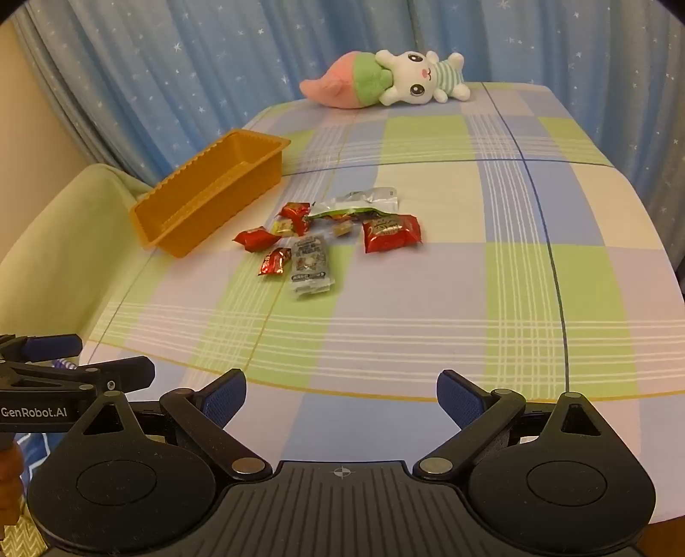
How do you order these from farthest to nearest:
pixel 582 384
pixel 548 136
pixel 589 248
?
1. pixel 548 136
2. pixel 589 248
3. pixel 582 384

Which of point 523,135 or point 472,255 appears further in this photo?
point 523,135

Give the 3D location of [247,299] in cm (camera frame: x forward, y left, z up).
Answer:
(36.2, 10.9, -0.3)

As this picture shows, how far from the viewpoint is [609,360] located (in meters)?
0.201

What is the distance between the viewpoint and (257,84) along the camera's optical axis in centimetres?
82.1

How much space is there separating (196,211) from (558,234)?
18.44 inches

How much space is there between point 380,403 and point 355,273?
0.145 m

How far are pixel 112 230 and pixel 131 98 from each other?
1.881ft

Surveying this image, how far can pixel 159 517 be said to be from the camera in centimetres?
3.8

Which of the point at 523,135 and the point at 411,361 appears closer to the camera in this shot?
the point at 411,361

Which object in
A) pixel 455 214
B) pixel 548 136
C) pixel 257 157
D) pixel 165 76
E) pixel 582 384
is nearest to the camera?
pixel 582 384

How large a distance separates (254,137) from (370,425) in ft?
1.663

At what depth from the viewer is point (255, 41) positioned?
690 millimetres

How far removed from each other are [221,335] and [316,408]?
0.147 m

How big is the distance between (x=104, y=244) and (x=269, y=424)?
4.284 ft

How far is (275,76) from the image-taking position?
78.6cm

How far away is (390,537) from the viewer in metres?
0.039

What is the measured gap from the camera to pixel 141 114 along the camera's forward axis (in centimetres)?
94.7

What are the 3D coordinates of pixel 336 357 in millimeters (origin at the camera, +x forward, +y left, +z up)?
(285, 4, -55)

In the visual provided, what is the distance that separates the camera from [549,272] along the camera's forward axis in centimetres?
27.2

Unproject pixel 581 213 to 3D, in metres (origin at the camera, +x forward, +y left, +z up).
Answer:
(0.301, -0.292, 0.102)

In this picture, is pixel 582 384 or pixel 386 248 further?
pixel 386 248

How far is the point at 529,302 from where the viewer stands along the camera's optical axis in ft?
0.857
